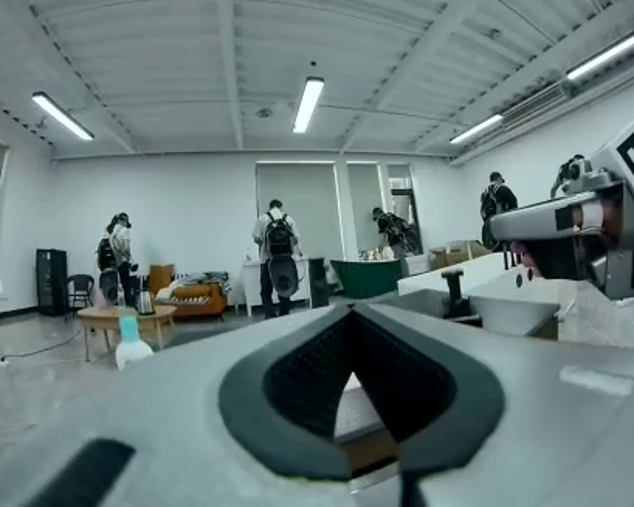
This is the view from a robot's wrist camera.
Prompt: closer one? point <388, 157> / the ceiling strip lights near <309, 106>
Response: the ceiling strip lights near <309, 106>

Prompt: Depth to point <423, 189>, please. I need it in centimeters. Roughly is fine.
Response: 478 centimeters

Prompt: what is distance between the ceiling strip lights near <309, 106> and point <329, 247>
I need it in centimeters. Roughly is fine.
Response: 270 centimeters

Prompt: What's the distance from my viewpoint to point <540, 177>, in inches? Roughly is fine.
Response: 123 inches

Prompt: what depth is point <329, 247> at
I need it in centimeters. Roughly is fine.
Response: 456 centimeters

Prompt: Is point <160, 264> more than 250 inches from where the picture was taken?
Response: no

